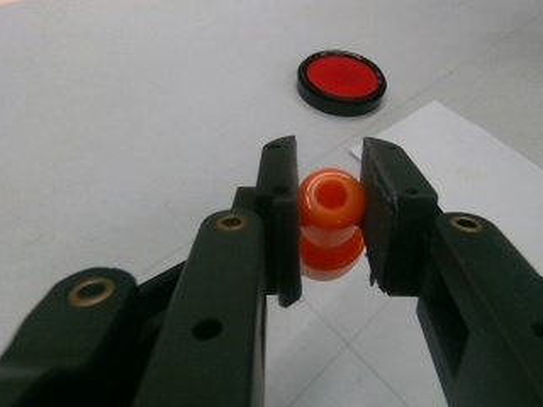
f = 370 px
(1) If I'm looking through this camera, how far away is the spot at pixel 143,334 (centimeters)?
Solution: 6.6 centimeters
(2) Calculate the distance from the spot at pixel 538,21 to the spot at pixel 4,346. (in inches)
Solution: 21.3 inches
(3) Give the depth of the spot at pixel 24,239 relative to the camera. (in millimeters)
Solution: 192 millimeters
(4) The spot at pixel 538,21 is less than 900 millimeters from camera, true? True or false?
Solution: True
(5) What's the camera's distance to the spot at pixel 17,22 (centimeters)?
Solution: 31.3 centimeters
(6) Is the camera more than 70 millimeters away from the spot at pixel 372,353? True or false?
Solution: True
